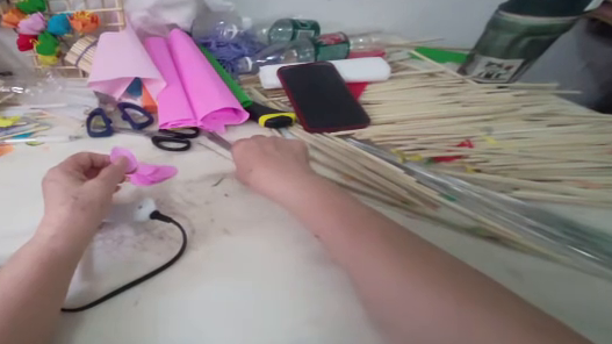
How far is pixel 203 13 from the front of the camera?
610mm

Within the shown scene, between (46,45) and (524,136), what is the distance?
2.079 ft

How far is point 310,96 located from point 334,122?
2.54 inches

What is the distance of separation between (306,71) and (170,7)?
0.819ft

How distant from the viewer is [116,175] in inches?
10.92

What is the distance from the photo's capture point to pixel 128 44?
0.471 meters

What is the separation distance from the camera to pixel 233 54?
0.615m

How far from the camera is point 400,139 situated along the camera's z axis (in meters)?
0.520

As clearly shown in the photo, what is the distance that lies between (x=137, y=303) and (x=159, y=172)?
19.1 centimetres

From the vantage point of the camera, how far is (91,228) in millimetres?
239

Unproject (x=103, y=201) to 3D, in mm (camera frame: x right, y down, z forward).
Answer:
(-144, 32, 249)

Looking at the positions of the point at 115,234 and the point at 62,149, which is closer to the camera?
the point at 115,234

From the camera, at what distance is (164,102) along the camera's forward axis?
47.4cm

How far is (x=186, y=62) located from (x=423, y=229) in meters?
0.401

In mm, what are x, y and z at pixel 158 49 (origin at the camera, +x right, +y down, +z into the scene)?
(-219, -266, 552)

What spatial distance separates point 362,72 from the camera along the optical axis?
60.8 centimetres

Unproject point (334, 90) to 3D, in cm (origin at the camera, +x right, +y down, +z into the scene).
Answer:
(3.5, -15.0, 56.6)

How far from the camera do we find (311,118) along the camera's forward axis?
53.9 centimetres

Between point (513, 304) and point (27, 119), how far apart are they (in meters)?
0.551
